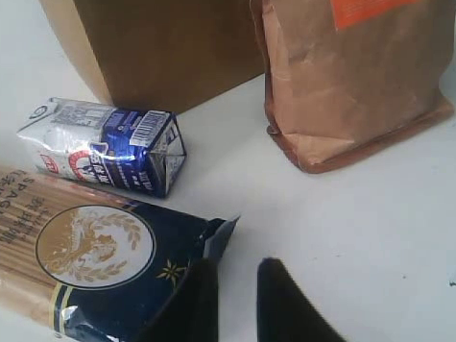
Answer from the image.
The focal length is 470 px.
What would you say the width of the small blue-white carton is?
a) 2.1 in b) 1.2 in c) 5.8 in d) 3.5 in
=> a)
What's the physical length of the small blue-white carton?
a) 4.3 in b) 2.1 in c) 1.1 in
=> a)
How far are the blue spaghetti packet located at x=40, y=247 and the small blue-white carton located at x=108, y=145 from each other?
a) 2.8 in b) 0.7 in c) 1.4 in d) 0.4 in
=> a)
